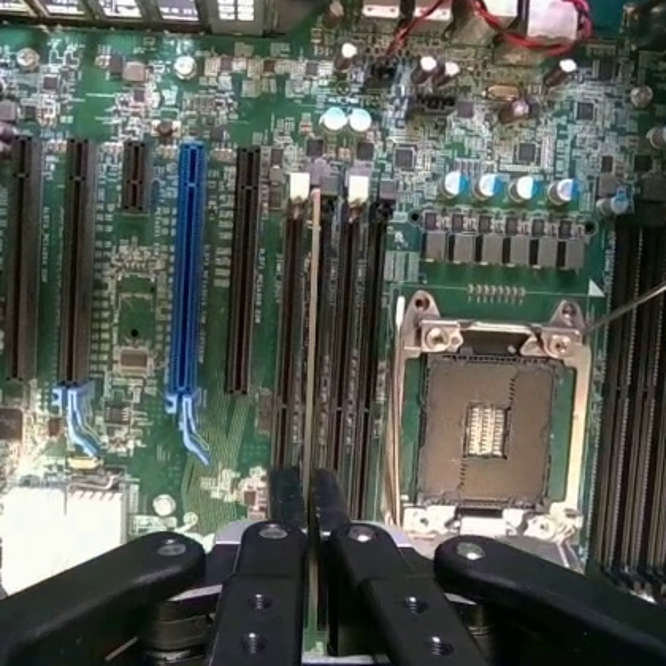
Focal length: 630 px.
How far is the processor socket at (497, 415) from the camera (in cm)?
24.6
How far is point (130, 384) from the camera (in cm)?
23.5
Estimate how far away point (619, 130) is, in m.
0.230
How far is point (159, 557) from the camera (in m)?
0.100
